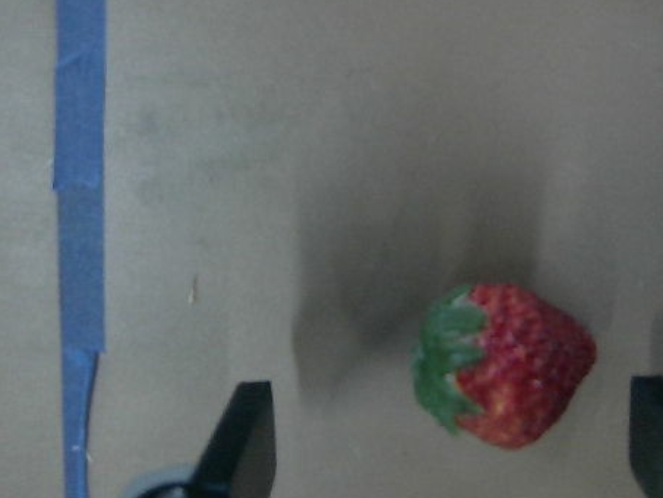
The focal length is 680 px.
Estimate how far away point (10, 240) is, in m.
0.148
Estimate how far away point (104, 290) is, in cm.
15.1
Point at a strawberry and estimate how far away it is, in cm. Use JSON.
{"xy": [501, 365], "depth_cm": 12.7}
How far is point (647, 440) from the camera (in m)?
0.139
